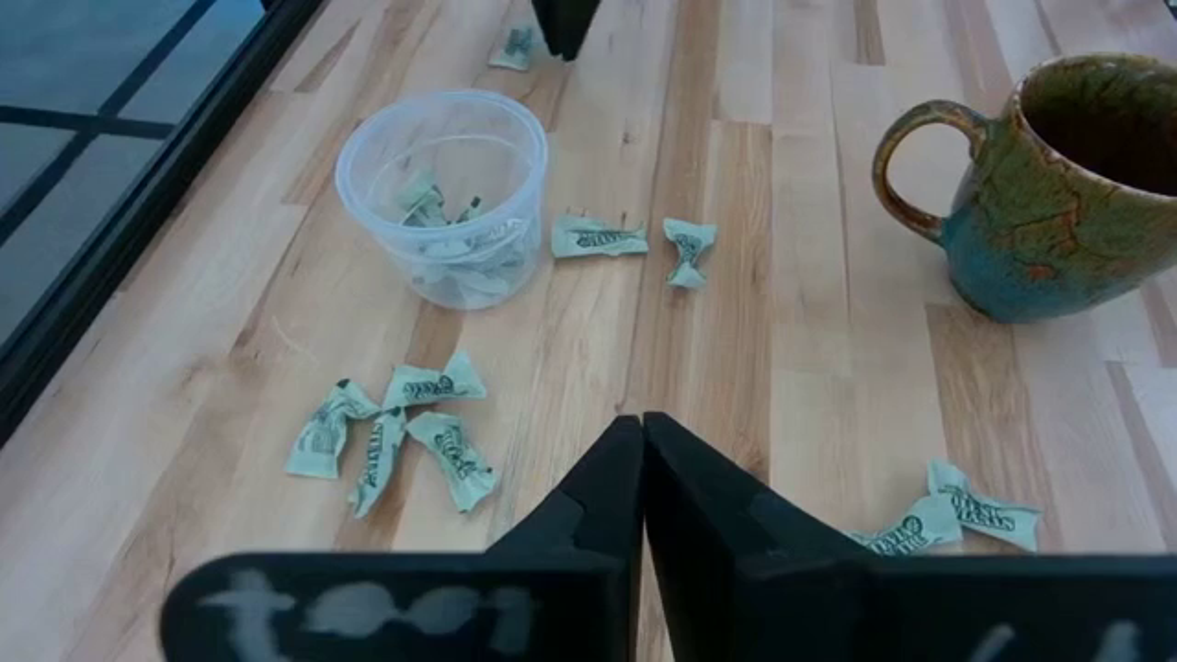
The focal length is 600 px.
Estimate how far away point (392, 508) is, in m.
0.288
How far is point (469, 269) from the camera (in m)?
0.309
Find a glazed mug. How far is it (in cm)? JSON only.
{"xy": [1049, 175], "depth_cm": 25.1}
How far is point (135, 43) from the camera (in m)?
2.009
